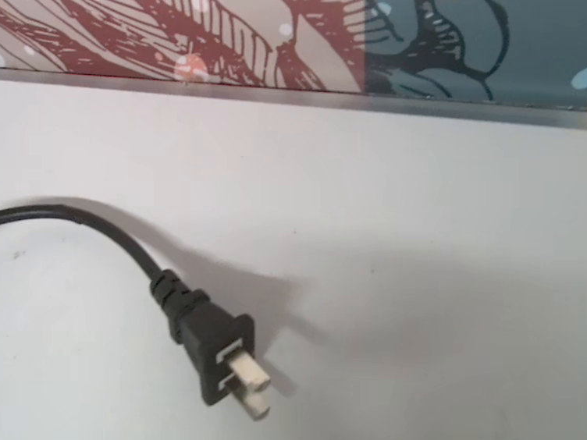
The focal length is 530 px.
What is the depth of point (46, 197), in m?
0.217
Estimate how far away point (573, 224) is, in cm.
16.6
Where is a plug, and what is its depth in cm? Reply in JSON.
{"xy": [214, 335], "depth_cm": 15.0}
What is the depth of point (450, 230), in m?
0.174
